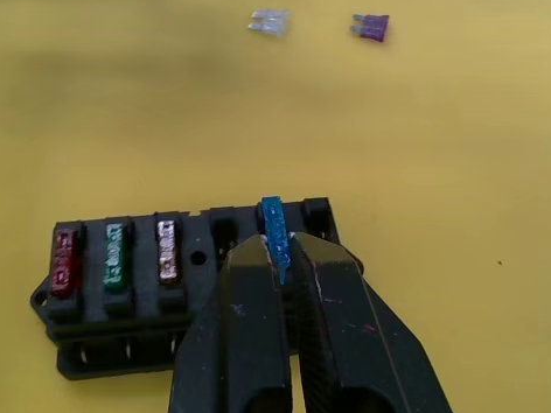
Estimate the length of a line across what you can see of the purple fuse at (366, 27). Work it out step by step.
True span ≈ 1.9 cm
Edge pixels: (350, 26), (388, 29)
Apparent span = sqrt((388 - 350)^2 + (29 - 26)^2) = 38 px
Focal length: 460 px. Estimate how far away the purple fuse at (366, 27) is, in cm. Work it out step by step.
Distance = focal length * true span / apparent span = 460 * 1.9 / 38 = 23.0 cm
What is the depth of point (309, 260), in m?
0.08
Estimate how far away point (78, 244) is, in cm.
14.1
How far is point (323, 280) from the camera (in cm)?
7.4
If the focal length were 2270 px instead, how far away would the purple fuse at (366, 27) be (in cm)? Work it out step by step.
Distance = focal length * true span / apparent span = 2270 * 1.9 / 38 = 113.5 cm
